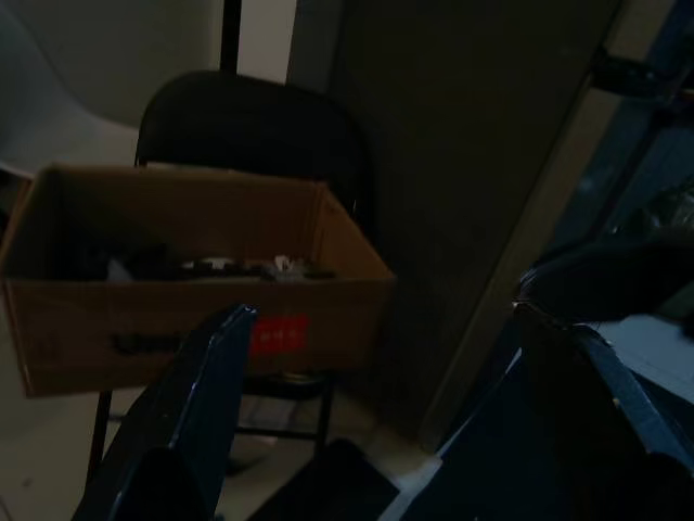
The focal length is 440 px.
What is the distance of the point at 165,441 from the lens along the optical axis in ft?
0.215

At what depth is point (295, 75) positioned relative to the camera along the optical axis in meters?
0.921

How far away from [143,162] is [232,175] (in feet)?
0.573

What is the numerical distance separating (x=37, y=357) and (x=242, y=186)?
0.437 meters

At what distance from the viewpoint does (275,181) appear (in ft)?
2.838

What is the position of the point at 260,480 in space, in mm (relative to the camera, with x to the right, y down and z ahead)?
(-188, 464, 915)

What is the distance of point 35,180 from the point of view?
24.98 inches

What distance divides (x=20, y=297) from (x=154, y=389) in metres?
0.539

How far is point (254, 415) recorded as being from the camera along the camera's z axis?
1025 millimetres

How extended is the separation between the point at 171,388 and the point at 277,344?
60.7 cm

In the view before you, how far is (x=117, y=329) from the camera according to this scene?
1.823 ft

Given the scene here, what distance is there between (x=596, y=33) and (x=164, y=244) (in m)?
0.800

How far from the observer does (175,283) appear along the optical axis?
1.796 ft

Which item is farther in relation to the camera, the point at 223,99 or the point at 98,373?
the point at 223,99

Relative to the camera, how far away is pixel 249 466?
938mm

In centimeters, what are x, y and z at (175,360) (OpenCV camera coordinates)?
(-3.4, 2.0, 8.4)

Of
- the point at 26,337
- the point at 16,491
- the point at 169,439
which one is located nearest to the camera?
the point at 169,439

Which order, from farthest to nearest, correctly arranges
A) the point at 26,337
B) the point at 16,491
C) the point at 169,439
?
the point at 16,491, the point at 26,337, the point at 169,439

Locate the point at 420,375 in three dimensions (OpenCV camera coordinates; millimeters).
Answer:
(157, 267, 1006)

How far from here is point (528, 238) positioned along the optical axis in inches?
31.45

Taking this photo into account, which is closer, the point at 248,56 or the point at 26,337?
the point at 26,337

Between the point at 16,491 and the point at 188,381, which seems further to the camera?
the point at 16,491

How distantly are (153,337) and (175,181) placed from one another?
1.081 ft
